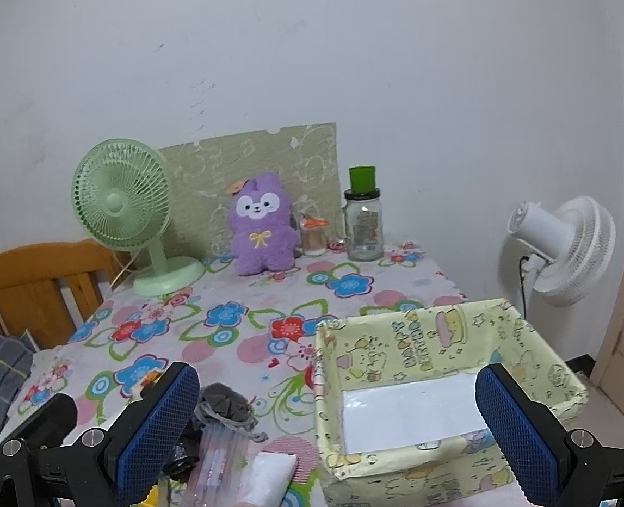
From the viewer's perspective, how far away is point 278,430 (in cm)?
30.0

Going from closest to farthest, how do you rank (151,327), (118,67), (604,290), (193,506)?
(193,506) → (151,327) → (118,67) → (604,290)

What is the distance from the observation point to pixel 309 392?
1.142 ft

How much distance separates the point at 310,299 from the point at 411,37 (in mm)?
629

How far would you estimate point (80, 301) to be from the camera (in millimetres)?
798

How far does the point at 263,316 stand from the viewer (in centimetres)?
51.6

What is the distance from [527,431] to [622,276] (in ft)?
4.53

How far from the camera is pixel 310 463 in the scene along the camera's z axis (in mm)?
258

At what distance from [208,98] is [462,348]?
0.70 meters

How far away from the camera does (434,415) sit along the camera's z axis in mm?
279

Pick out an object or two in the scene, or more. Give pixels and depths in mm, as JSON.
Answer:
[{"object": "yellow paper-lined box", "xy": [448, 388], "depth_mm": 307}, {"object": "white floor fan", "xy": [565, 249], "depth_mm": 614}]

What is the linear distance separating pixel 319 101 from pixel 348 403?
0.62 m

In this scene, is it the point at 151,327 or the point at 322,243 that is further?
the point at 322,243

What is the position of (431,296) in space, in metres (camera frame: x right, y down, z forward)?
(0.191, 0.069, 0.510)

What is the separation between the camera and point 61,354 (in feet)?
1.46

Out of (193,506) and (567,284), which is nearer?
(193,506)

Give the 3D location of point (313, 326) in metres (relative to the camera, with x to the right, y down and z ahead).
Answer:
(0.001, 0.104, 0.474)

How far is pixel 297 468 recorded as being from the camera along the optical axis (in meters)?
0.26
